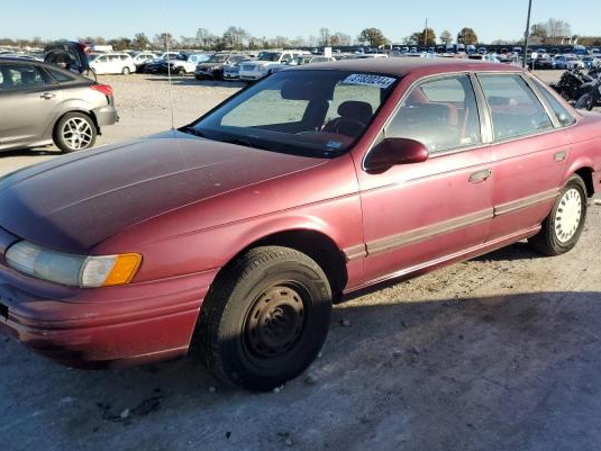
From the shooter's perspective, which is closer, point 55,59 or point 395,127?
point 395,127

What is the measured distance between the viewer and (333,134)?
10.9ft

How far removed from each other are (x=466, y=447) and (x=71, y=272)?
6.06 feet

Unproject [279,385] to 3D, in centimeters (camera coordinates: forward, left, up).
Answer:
(285, 11, -81)

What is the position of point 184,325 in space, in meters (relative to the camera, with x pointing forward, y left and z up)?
(2.48, 0.51, -0.44)

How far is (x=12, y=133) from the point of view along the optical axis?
7835 mm

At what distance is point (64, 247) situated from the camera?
7.66ft

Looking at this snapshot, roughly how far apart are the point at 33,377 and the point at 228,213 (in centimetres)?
140

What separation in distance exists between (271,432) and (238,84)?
28.9m

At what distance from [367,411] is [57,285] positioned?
4.99 ft

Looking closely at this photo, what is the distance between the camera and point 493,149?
3.73 meters

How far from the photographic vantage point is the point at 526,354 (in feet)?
10.5

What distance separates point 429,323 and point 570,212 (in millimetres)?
1881

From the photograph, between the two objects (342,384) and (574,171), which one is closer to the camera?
(342,384)

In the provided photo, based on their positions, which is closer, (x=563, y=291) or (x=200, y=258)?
(x=200, y=258)

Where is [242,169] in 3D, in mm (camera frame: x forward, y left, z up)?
(2907, 304, 293)

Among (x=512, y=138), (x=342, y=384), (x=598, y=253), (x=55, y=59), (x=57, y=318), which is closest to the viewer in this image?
(x=57, y=318)

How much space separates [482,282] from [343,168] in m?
1.81

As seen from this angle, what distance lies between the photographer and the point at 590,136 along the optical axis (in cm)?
455

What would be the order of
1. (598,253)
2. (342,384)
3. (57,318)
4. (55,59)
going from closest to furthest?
(57,318)
(342,384)
(598,253)
(55,59)

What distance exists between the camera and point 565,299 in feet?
12.8

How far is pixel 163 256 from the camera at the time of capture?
238cm

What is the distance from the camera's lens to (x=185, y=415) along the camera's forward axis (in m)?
2.66
